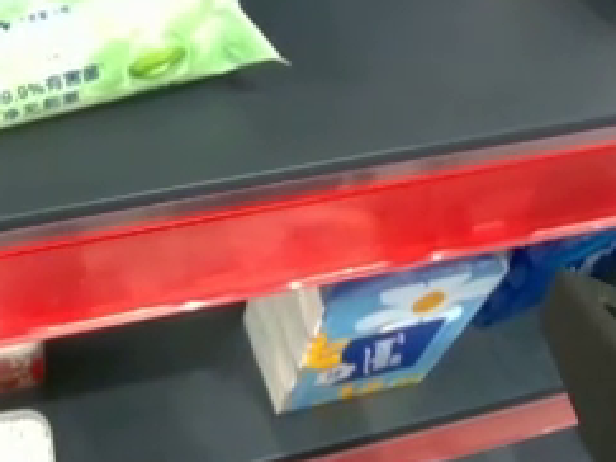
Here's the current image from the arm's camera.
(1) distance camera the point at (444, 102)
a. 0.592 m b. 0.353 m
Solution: b
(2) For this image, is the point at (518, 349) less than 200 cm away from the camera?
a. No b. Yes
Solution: b
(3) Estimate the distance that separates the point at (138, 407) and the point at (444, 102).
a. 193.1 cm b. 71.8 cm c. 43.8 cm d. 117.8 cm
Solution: c
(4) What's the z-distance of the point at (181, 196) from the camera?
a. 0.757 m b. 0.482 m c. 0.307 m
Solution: c
